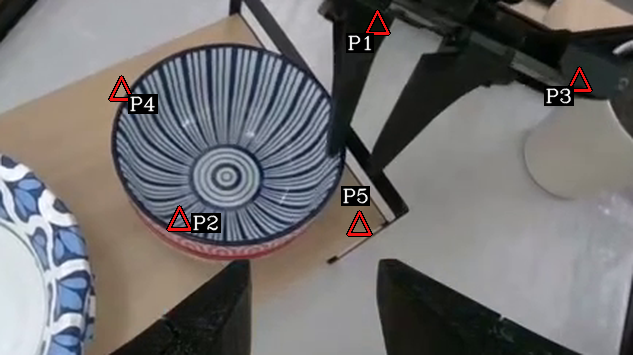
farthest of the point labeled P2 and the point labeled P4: The point labeled P4
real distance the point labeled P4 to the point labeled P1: 0.193 metres
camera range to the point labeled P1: 0.221 metres
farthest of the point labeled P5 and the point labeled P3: The point labeled P5
